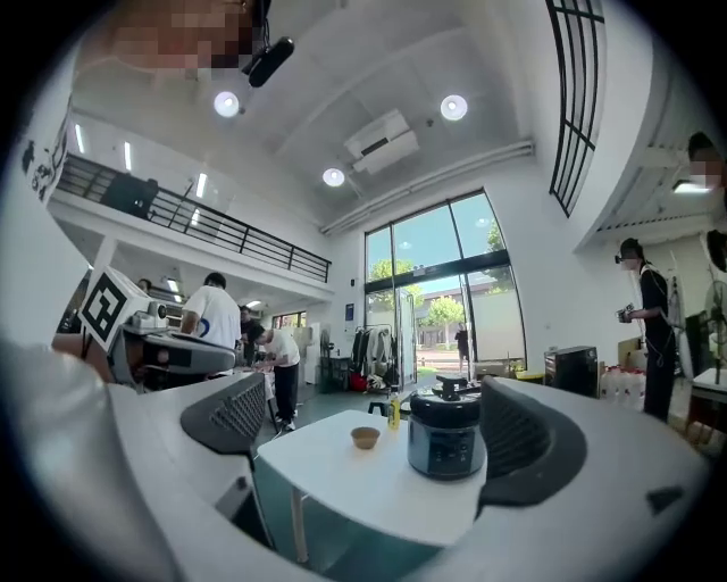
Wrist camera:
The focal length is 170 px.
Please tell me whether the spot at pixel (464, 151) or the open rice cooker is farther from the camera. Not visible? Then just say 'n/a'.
n/a
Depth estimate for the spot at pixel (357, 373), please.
4.55 meters.
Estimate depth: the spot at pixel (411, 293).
4.96 meters.
